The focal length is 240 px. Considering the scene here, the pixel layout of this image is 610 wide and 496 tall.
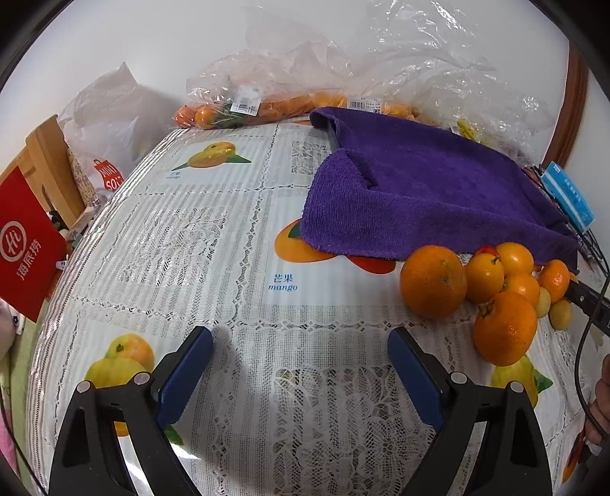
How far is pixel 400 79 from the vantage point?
0.804ft

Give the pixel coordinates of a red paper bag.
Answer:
[27, 244]

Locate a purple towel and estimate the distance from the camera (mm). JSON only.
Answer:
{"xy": [419, 190], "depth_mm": 199}

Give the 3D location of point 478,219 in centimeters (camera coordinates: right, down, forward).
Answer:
(12.9, -3.3, 13.3)

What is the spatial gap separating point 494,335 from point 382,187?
6.06 inches

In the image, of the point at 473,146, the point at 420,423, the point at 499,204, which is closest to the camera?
the point at 420,423

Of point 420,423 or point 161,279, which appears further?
point 161,279

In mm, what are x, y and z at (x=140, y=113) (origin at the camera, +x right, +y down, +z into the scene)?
(-294, -276, 286)

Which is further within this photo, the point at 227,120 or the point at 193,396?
the point at 227,120

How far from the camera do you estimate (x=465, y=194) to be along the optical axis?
20.6 cm

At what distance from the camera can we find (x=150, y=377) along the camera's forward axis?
6.5cm

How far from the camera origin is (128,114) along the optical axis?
26.7 cm

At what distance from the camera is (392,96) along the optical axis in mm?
278

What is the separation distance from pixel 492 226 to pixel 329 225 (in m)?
0.131

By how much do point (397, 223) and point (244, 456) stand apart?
0.493 ft

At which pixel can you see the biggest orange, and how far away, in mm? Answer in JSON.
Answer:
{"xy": [433, 282], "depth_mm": 107}

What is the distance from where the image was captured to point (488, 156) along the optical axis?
0.260m

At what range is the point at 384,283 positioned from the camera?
0.453 ft

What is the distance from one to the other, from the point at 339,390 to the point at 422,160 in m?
0.274

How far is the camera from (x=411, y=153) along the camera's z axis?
0.251 m
